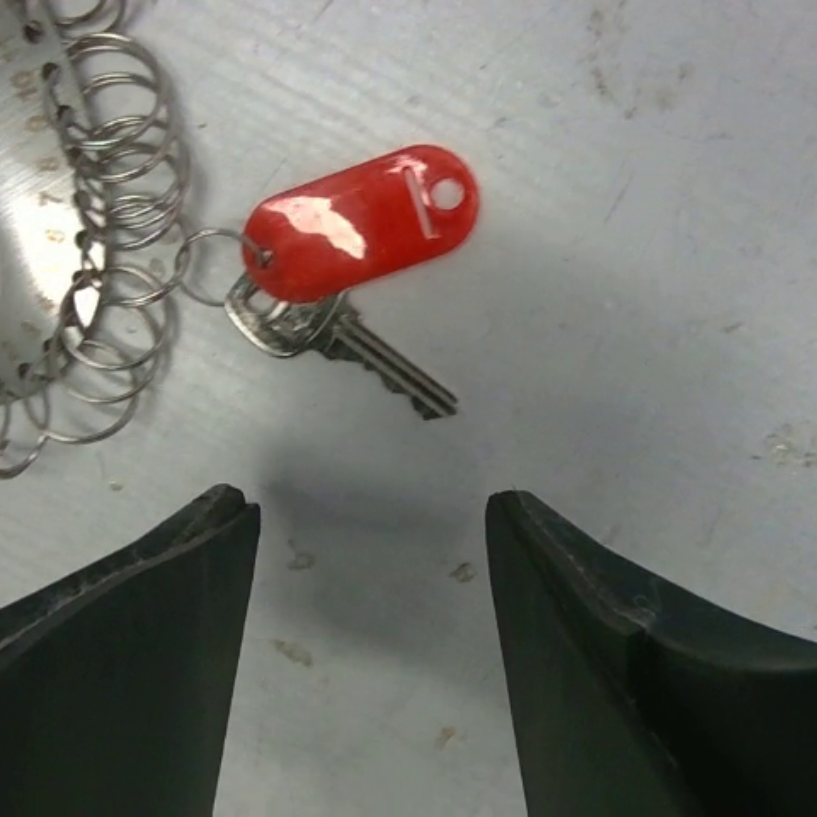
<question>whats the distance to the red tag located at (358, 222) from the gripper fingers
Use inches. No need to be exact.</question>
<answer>2 in</answer>
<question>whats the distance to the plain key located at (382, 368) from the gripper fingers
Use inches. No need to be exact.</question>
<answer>1 in</answer>
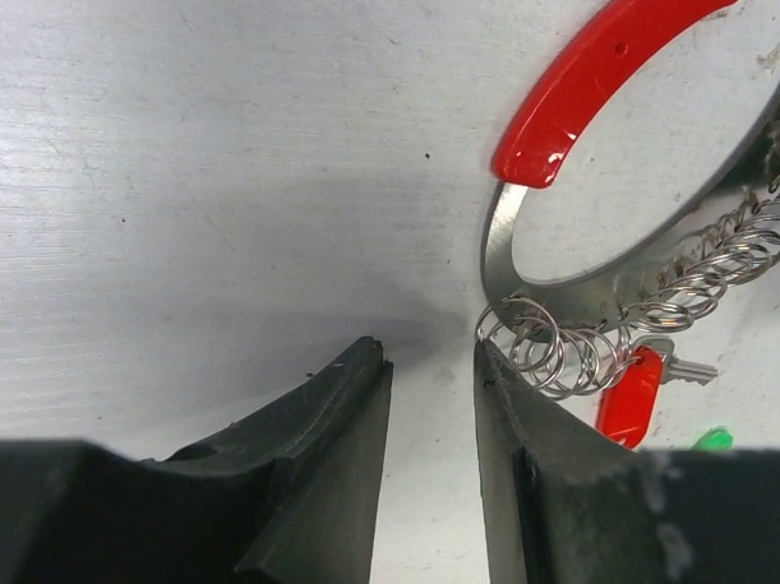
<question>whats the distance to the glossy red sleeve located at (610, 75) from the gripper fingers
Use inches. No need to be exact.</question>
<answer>3 in</answer>
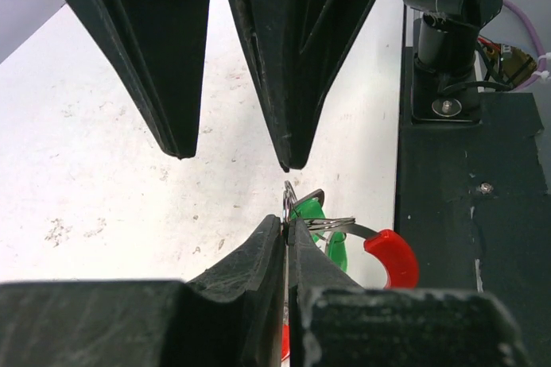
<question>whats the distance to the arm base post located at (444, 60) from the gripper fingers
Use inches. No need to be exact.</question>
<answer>13 in</answer>
